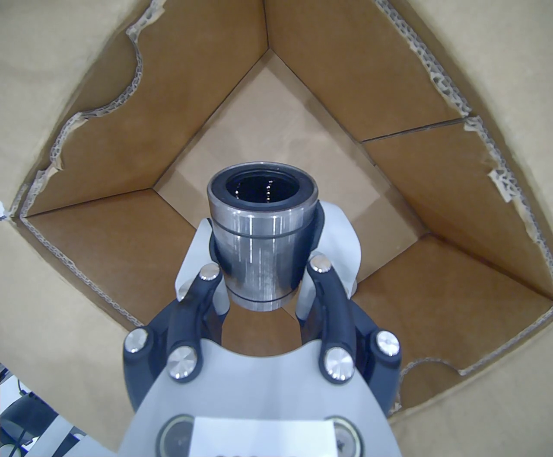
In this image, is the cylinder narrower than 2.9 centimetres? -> no
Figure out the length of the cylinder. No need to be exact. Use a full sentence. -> The real-world length of the cylinder comes to approximately 8 centimetres.
